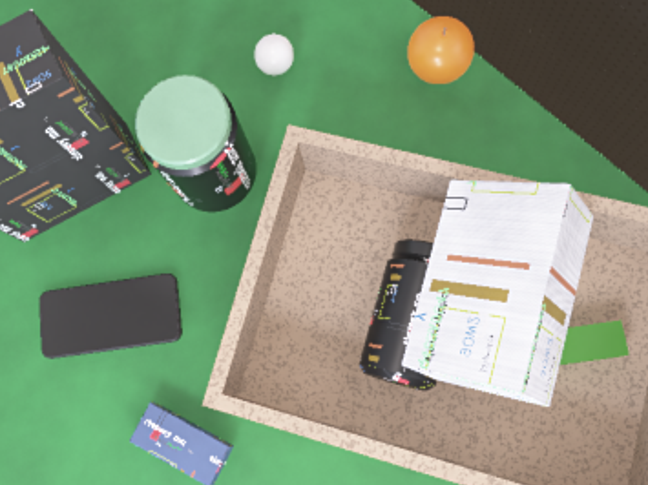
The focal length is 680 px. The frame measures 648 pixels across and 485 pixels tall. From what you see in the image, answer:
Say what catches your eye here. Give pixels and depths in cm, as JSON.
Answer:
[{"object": "ball", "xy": [274, 53], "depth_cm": 68.2}, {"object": "box", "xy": [181, 443], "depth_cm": 61.1}, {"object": "block", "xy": [594, 343], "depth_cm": 61.0}]

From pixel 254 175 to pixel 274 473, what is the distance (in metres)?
0.287

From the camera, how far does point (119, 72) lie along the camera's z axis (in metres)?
0.731

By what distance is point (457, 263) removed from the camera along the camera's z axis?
540 mm

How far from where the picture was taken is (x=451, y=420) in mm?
620

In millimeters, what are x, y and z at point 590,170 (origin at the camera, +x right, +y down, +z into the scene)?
(254, -68, 672)

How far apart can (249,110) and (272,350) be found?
25.1 centimetres

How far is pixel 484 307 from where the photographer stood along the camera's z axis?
0.515 m

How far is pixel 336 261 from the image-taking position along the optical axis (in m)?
0.662

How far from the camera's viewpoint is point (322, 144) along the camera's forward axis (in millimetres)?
616

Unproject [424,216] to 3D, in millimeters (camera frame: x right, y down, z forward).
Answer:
(97, -25, 668)

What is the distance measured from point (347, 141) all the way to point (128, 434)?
0.345 meters

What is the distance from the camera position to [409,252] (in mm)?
597

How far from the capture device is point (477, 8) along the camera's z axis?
112.3cm
